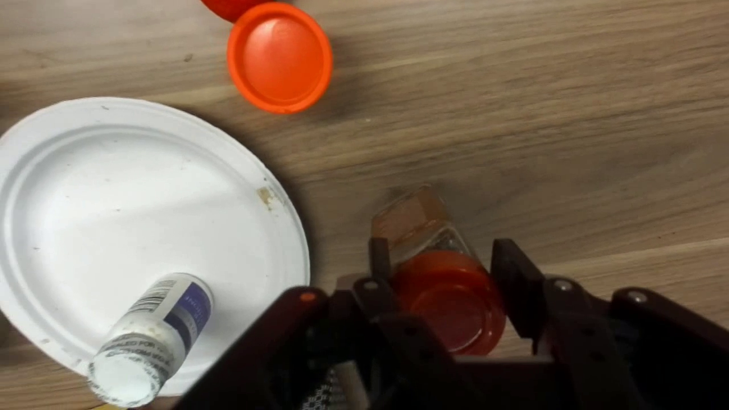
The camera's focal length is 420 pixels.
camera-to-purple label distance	27.6 centimetres
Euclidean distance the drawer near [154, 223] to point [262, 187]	drawer not found
